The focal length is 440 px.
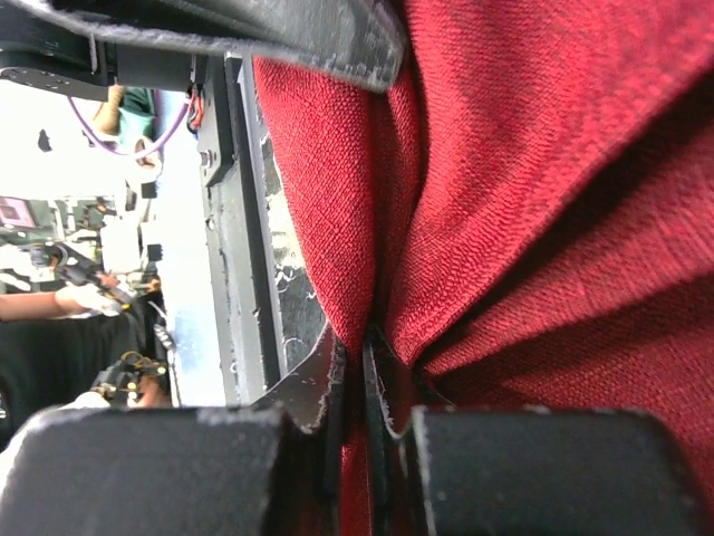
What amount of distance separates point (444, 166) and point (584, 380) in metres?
0.060

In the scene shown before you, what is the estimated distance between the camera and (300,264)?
0.731ft

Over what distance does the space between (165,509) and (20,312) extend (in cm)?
108.8

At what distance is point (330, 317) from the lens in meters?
0.118

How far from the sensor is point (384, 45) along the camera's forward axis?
9.6 cm

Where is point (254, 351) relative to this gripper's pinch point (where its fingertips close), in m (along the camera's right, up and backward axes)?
(-0.073, -0.035, -0.155)

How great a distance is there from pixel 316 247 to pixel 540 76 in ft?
0.216

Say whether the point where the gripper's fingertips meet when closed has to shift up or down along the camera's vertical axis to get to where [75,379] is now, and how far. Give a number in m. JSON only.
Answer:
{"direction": "down", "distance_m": 0.209}

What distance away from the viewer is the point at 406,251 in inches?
4.78

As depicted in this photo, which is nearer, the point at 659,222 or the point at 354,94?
the point at 659,222

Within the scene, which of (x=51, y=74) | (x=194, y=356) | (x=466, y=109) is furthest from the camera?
(x=194, y=356)

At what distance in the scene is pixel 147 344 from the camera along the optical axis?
0.983 metres

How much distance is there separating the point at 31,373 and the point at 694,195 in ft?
3.557

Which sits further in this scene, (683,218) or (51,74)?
(51,74)

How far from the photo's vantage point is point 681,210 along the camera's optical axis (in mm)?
77

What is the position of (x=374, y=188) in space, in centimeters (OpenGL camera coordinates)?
(0.3, 2.3, -12.0)

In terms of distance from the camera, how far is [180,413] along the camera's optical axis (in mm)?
33

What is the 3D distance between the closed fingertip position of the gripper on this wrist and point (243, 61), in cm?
22.0

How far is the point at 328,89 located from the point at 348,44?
1.7 cm

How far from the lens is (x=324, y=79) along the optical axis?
0.110 meters

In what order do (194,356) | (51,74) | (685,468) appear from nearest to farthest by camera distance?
1. (685,468)
2. (51,74)
3. (194,356)

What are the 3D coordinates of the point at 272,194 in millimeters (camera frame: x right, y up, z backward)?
(-51, 44, -249)

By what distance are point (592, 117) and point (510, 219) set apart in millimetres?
25

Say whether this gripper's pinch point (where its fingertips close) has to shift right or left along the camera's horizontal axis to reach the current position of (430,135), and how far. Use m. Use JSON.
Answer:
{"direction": "right", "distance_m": 0.020}

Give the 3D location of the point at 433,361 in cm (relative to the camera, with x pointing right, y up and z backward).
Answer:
(2.0, -2.4, -12.1)

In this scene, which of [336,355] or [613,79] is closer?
[613,79]

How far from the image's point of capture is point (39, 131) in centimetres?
241.3
